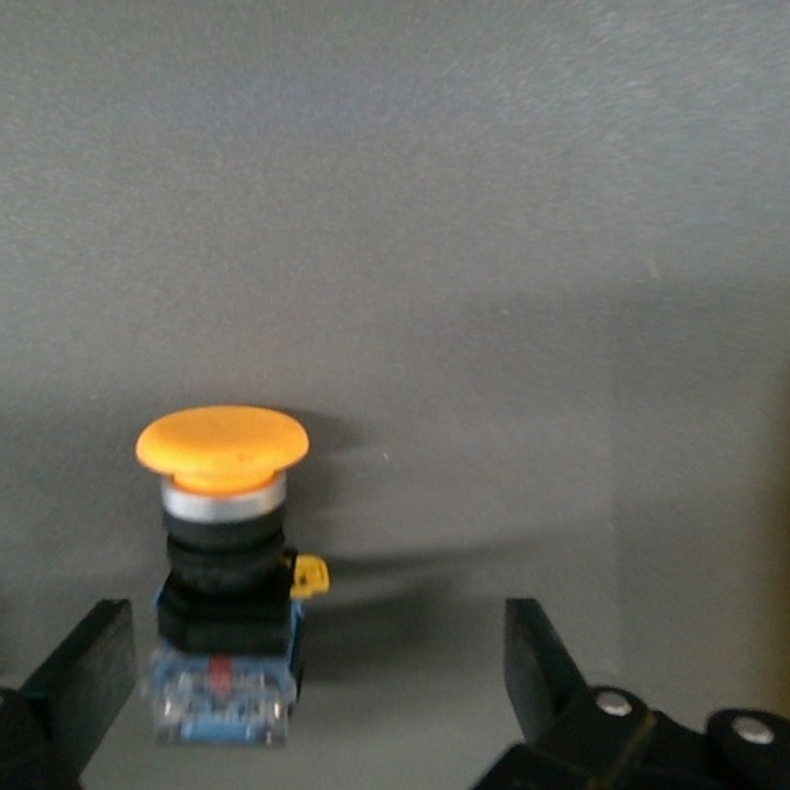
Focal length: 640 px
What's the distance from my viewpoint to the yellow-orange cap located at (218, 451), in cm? approx. 14.5 centimeters
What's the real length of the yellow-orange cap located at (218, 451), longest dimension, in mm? approx. 40 millimeters
